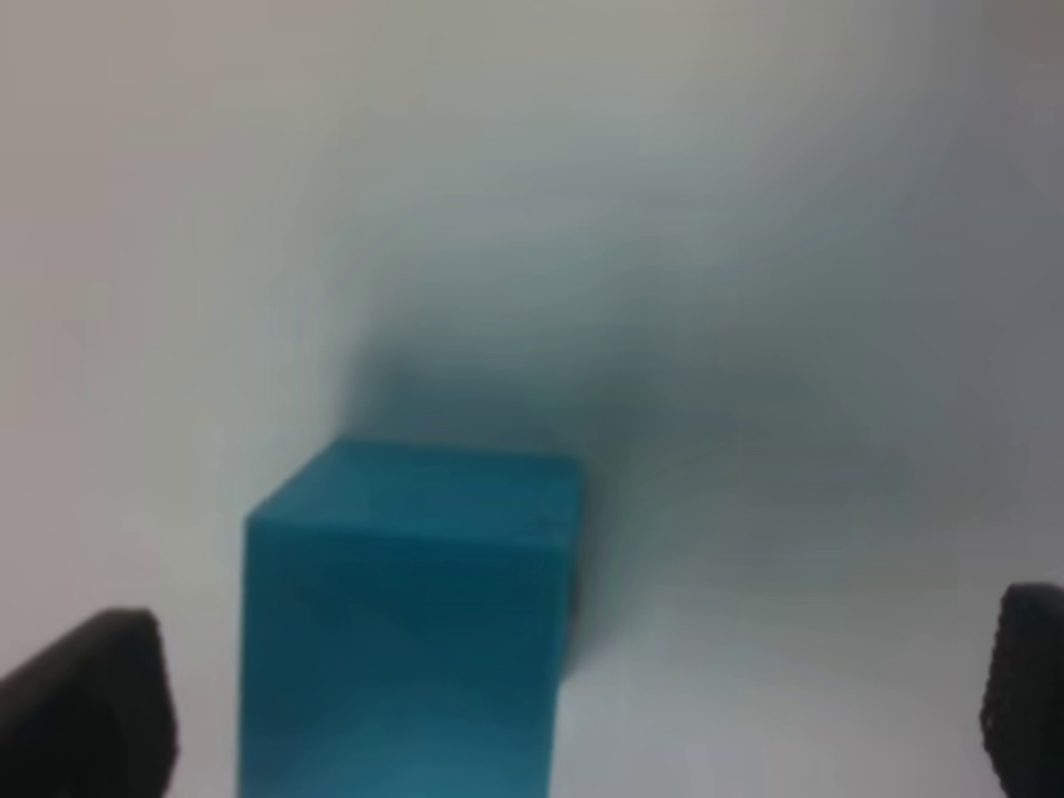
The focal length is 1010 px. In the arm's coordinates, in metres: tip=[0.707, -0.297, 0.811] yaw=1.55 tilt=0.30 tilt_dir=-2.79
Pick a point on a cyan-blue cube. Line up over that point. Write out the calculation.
Cyan-blue cube: pixel (408, 617)
Spot straight below the gripper: (556, 652)
Error right in the image ≈ -0.017 m
Error up in the image ≈ 0.004 m
Image right, in the arm's axes = (cos(yaw), sin(yaw)) = (cos(1.55), sin(1.55)) = (0.021, 1.000)
Image up, in the arm's axes = (-sin(yaw), cos(yaw)) = (-1.000, 0.021)
Move = error right · image right + error up · image up = -0.017 · (0.021, 1.000) + 0.004 · (-1.000, 0.021) = (-0.004, -0.017) m
Target = tip + move = (0.707, -0.297) + (-0.004, -0.017) = (0.703, -0.314) m
Distance to move = √((-0.004)² + (-0.017)²) = 0.017 m
Lined up to begin with (within 0.02 m)? 0.017 < 0.02, so yes
